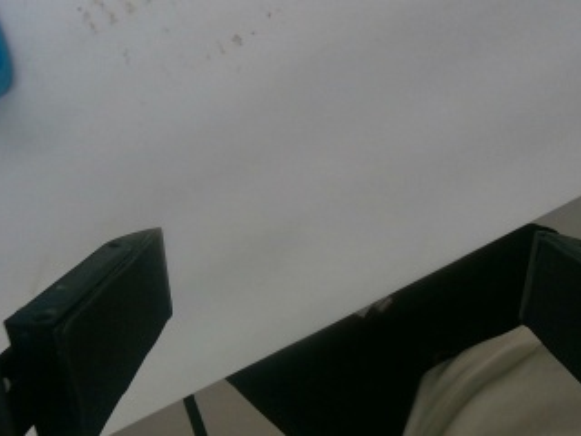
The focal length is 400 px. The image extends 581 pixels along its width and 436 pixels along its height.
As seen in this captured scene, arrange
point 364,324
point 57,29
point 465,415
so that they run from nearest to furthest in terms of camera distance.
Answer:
point 57,29 → point 465,415 → point 364,324

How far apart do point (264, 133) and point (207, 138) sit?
3.8 centimetres

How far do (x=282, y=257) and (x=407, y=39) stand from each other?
17.3 cm

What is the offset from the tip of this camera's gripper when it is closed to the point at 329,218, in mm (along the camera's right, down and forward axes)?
(14, -7, 171)

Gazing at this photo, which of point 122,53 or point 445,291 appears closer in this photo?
point 122,53

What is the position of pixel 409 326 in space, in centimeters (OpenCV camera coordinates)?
(14.3, 13.0, 46.7)

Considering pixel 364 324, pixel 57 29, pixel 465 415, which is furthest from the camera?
pixel 364 324

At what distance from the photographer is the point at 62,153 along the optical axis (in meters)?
0.264

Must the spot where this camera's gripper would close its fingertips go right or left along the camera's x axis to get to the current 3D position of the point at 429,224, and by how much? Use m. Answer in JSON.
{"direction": "right", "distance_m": 0.089}

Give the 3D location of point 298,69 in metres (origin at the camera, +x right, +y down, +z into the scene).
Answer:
(0.006, -0.099, 0.262)

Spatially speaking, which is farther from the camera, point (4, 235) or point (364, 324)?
point (364, 324)

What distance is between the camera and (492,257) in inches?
17.32

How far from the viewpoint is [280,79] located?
262 mm

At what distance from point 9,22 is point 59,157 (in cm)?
8.4

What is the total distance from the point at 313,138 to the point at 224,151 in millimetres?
61

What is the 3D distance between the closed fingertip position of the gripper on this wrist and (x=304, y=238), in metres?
0.174

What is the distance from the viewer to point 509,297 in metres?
0.443

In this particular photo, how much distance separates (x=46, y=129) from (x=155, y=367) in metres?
0.183

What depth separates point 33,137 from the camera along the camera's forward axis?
0.857 ft

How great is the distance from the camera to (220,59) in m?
0.255

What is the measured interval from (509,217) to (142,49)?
28.0 cm

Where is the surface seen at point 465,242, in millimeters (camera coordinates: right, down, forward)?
(132, 18, 290)

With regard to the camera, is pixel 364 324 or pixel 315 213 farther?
pixel 364 324

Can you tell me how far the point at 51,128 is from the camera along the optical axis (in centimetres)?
26.0

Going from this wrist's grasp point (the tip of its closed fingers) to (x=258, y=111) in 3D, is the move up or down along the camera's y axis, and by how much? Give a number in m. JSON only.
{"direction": "up", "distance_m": 0.079}

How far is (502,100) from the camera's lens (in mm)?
272

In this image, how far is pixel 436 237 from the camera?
0.289 m
